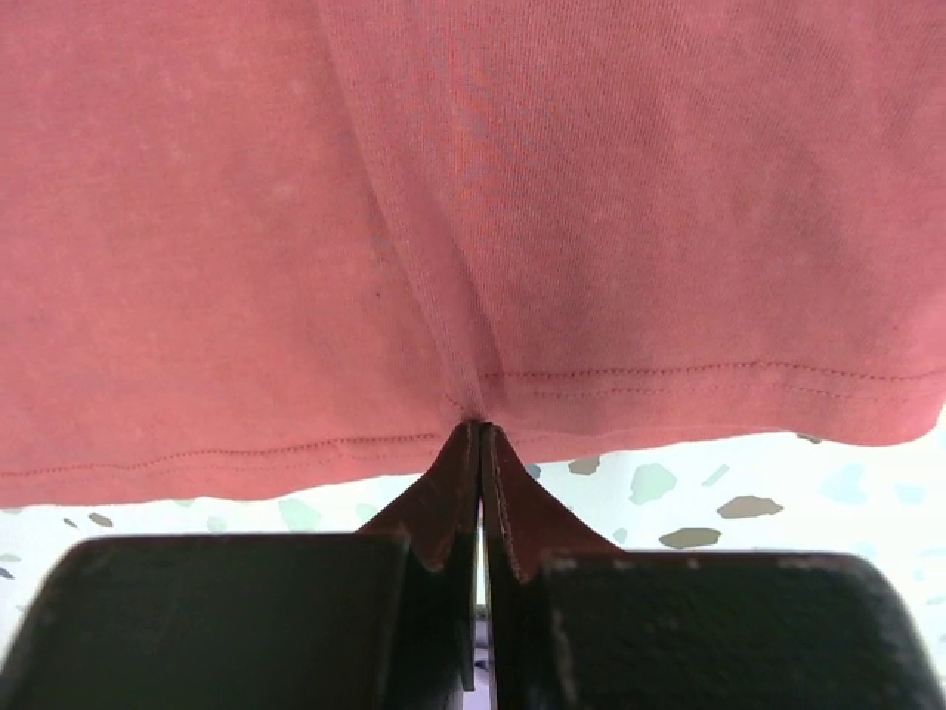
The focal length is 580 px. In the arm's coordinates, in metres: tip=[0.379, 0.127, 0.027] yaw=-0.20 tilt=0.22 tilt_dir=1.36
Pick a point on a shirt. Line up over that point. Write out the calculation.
Shirt: at (473, 193)
Spot straight below the gripper: (479, 416)
Offset right in the picture ≈ -0.002 m
Offset up in the picture ≈ 0.058 m
Picture right, in the arm's axes = (cos(yaw), sin(yaw)) = (cos(-0.20), sin(-0.20)) = (0.980, -0.199)
Picture up, in the arm's axes = (-sin(yaw), cos(yaw)) = (0.199, 0.980)
Move = offset right · picture right + offset up · picture up = -0.002 · (0.980, -0.199) + 0.058 · (0.199, 0.980) = (0.010, 0.057) m
New position = tip + move = (0.379, 0.127) + (0.010, 0.057) = (0.389, 0.184) m
Distance to move = √(0.010² + 0.057²) = 0.058 m
Lined up already (within 0.02 m)? 0.058 ≥ 0.02, so no
